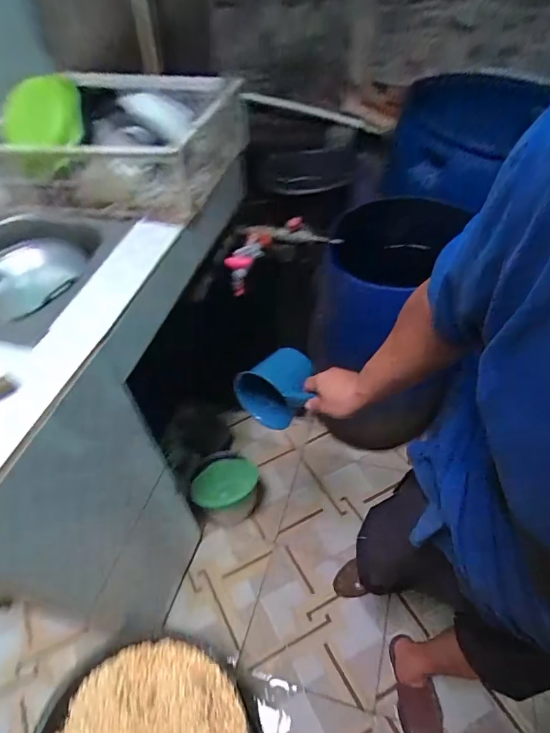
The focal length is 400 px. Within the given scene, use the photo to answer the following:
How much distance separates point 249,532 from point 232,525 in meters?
0.062

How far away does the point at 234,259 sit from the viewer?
1089 mm

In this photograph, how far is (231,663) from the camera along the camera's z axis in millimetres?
1000

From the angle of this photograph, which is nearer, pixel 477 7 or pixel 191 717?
pixel 191 717

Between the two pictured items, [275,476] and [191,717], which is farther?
[275,476]

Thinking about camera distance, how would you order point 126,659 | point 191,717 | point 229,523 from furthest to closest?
point 229,523 → point 126,659 → point 191,717

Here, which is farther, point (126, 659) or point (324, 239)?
point (324, 239)

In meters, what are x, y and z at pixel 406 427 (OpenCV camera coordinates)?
(0.484, 0.255, 1.481)

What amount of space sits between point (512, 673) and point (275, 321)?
1.112 metres

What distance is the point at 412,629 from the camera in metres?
1.026

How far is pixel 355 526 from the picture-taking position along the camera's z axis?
4.262 ft

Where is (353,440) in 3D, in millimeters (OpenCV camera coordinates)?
(299, 316, 1523)

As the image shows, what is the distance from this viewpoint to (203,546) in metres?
1.231

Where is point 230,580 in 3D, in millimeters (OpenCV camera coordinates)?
(-146, 708, 1164)

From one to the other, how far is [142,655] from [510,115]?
187.4 cm

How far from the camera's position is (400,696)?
0.920 meters

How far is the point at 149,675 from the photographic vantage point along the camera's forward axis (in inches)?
31.64

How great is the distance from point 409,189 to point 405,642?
1243 millimetres

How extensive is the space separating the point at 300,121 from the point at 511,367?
6.550ft

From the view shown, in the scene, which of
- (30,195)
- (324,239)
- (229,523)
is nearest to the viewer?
(30,195)

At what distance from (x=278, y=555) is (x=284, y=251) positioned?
93.4 centimetres

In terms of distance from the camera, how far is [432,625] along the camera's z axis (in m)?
1.029

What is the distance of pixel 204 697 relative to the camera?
768 millimetres
